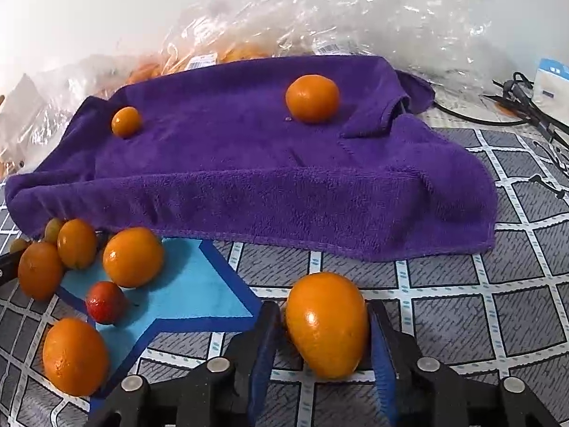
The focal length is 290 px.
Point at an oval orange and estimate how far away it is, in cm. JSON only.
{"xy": [327, 329], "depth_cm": 9.7}
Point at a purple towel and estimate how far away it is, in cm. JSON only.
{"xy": [246, 178], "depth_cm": 13.2}
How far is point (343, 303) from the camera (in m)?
0.102
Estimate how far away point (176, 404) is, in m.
0.060
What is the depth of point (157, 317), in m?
0.126
